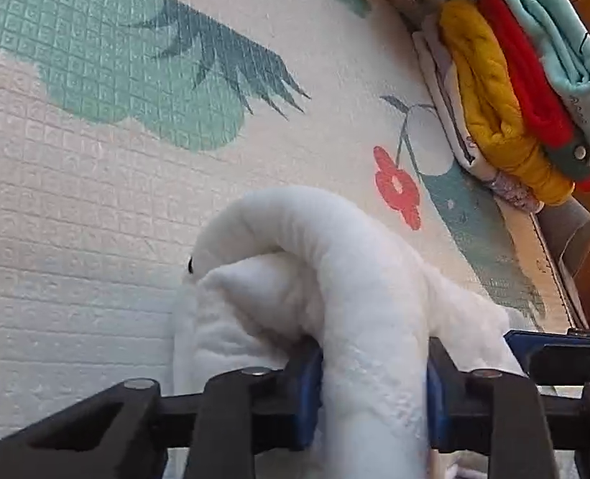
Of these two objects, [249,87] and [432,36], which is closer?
[249,87]

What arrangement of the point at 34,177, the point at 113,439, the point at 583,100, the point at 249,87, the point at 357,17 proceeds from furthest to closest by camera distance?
the point at 357,17, the point at 583,100, the point at 249,87, the point at 34,177, the point at 113,439

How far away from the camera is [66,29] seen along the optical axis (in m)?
0.188

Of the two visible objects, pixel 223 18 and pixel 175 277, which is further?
pixel 223 18

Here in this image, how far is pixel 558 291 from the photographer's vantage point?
58.9 cm

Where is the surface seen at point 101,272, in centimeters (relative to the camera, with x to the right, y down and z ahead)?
(-6.2, 1.1, 16.4)

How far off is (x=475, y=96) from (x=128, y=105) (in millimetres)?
387

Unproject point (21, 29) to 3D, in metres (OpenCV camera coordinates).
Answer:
(-0.105, -0.076, 0.171)

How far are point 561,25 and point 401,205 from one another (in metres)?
0.266

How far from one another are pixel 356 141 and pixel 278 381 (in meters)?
0.257

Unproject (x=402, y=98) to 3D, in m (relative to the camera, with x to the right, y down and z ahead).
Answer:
(0.091, -0.123, 0.446)

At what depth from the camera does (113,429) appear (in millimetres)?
79

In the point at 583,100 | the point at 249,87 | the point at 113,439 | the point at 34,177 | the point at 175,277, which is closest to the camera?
the point at 113,439

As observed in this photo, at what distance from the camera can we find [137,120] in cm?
20.2

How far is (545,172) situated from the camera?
0.501 metres

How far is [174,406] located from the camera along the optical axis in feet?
0.313

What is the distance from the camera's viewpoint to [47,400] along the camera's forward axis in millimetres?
132

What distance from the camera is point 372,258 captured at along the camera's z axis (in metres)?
0.132

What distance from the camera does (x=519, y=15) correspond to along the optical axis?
0.459 m

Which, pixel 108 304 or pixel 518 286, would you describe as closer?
pixel 108 304

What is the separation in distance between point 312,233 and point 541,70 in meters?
0.398

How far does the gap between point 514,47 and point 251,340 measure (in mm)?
438

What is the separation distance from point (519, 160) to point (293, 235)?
39.4cm
